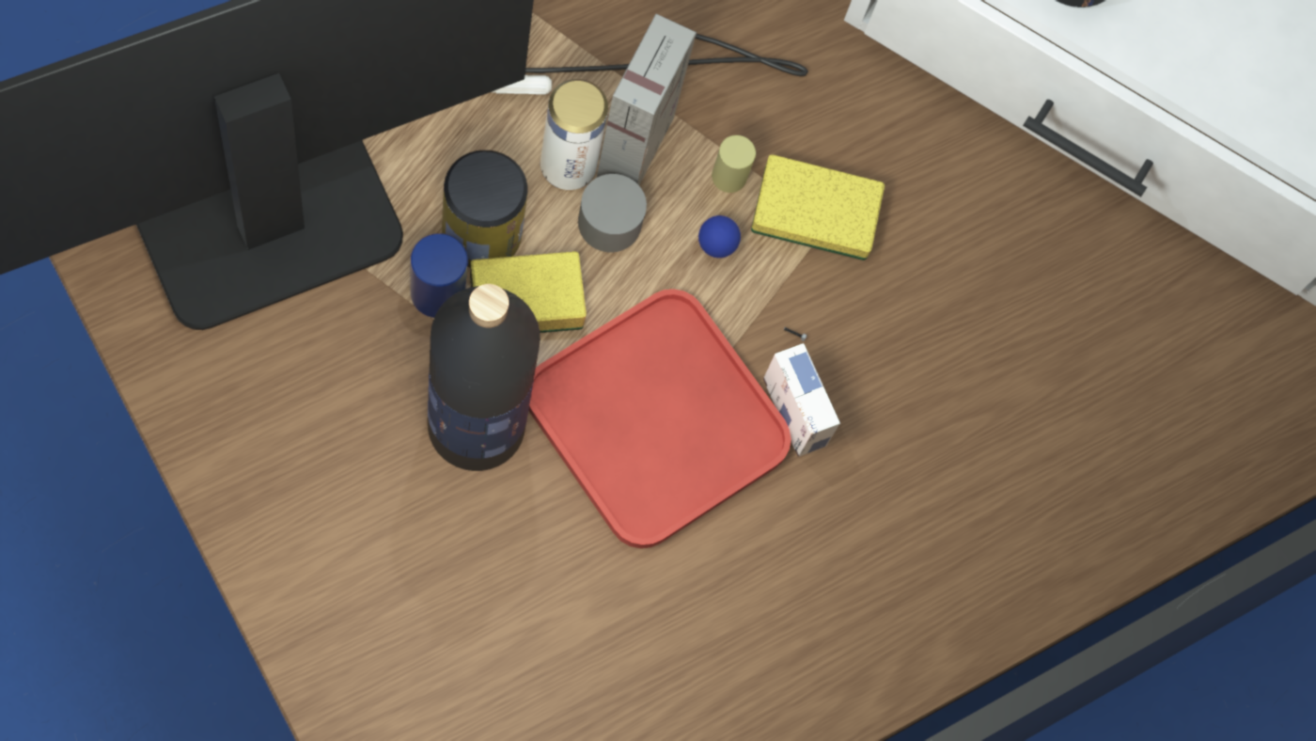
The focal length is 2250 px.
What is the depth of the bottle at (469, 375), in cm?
182.1
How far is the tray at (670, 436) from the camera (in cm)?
208.3
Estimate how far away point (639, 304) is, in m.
2.059
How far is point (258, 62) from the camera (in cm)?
177.7
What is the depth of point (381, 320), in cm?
204.5
